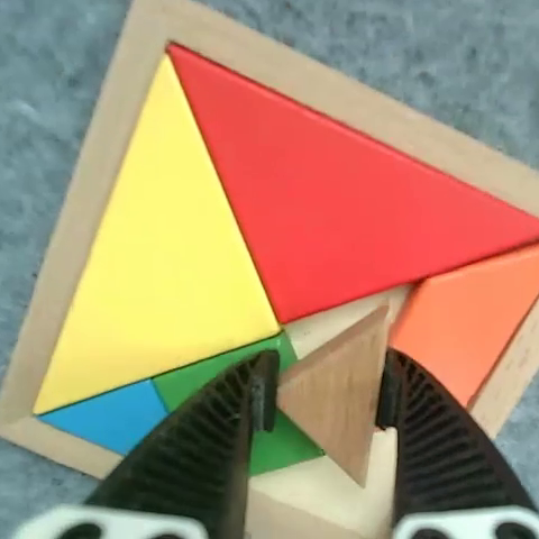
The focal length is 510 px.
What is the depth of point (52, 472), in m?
0.148
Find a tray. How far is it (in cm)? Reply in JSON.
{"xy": [101, 170], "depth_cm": 12.0}
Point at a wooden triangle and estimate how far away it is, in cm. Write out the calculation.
Location: (344, 409)
Edge pixels: (277, 383), (378, 396)
Size in pixels = √((378 − 277)² + (396 − 383)²) = 102 px
Real size ≈ 2.3 cm
Depth = focal length × real size / size in pixels = 510 × 2.3 / 102 = 11.5 cm
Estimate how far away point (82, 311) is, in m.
0.127
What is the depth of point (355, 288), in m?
0.121
